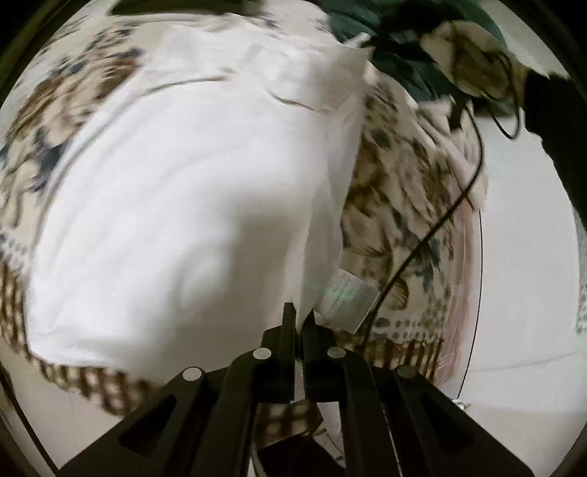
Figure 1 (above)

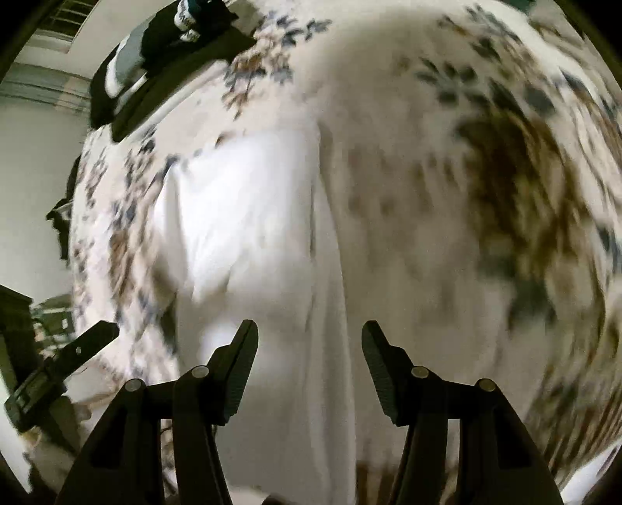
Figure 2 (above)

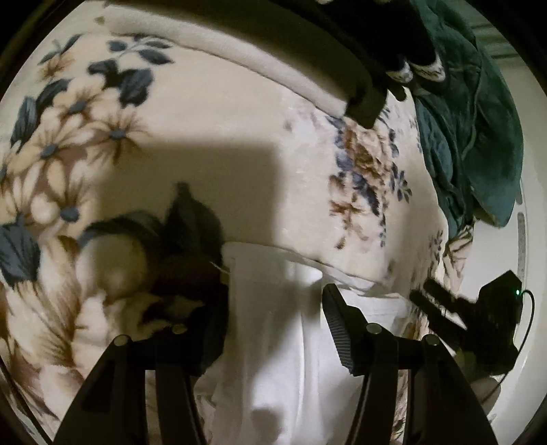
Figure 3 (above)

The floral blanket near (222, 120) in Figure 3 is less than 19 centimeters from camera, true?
Yes.

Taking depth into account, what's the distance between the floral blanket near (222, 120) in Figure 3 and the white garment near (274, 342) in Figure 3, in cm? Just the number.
14.5

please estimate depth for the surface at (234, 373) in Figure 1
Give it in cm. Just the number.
6.2

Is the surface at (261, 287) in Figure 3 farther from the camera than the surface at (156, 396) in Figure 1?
Yes.

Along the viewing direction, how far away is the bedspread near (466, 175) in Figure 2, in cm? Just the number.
15.8

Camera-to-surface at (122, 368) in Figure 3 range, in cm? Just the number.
4.8

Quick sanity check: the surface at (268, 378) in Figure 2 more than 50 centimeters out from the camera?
No.

